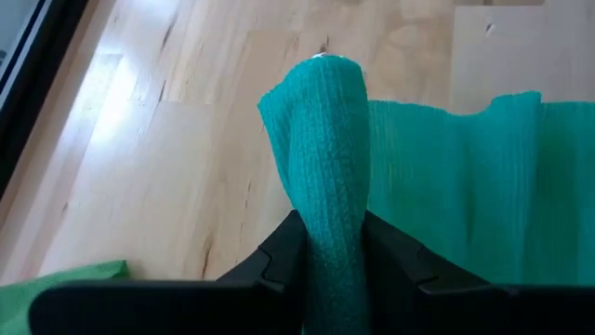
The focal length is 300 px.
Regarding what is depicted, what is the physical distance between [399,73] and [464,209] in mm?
83

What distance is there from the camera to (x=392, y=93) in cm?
16.7

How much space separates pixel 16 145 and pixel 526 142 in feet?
1.032

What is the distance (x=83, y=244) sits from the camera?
0.183 meters

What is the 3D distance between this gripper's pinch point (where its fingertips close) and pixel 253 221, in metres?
0.065

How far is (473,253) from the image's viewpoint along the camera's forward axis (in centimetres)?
12.3

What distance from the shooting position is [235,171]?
174 millimetres

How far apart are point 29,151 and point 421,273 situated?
0.269 meters

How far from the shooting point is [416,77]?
16.6cm

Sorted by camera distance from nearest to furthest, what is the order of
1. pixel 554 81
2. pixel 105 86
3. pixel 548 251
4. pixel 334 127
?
pixel 334 127
pixel 548 251
pixel 554 81
pixel 105 86

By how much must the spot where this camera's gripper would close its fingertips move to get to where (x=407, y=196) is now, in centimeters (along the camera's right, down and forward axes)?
(3.8, -0.7, 2.5)

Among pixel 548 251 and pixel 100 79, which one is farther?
pixel 100 79

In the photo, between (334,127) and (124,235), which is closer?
(334,127)

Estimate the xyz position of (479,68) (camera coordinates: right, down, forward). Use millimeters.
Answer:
(97, -54, 160)

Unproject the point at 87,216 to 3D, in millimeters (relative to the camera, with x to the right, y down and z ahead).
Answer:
(-133, 29, 188)

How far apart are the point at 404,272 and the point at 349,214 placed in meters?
0.025

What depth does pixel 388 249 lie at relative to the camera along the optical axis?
71 mm

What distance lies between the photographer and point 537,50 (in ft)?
0.511

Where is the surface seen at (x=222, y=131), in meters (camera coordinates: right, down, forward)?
(-0.047, -0.023, 0.184)

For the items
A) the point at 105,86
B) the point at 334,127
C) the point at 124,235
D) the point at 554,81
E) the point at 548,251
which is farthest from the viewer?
the point at 105,86

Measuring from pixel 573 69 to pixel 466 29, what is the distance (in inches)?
2.17

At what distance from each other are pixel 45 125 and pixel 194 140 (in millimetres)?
126

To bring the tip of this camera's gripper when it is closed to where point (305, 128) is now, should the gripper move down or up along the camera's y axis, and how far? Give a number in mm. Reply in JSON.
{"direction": "up", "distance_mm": 31}

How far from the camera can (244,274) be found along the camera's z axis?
61mm

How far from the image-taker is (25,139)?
0.218m

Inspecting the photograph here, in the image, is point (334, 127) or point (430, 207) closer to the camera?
point (334, 127)

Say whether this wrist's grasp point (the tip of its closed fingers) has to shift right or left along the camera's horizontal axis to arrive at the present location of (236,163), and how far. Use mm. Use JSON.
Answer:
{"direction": "left", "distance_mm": 47}
